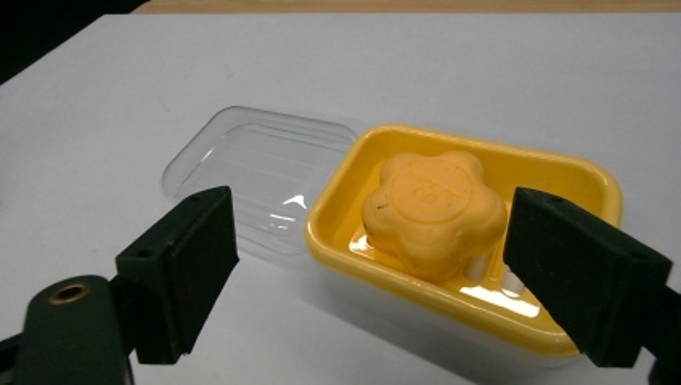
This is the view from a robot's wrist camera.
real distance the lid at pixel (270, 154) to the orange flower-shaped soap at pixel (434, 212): 15.3 centimeters.
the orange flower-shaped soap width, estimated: 5.9 centimeters.
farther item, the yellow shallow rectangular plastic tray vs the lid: The lid.
